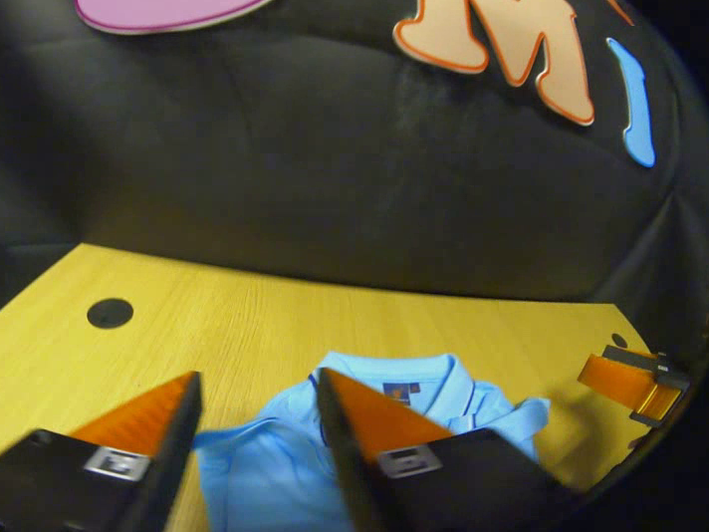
<question>At which pixel can you see the wooden table, and how far away, in inches?</question>
<answer>71,360, 7 inches</answer>
<question>Report the point-to-point distance between the surface at 41,270 and the surface at 140,89. Answer in inches.</question>
<answer>14</answer>
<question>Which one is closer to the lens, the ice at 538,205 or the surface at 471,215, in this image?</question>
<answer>not in view</answer>
<question>How far does the light blue polo shirt at 269,480 lie from the point of view of this shot? Answer in inches.</question>
<answer>7</answer>
<question>At which pixel can you see the collar, and how far away, in inches?</question>
<answer>399,377, 11 inches</answer>
<question>What's the distance from my viewpoint to the surface at 245,47? Answer in inches.</question>
<answer>9</answer>
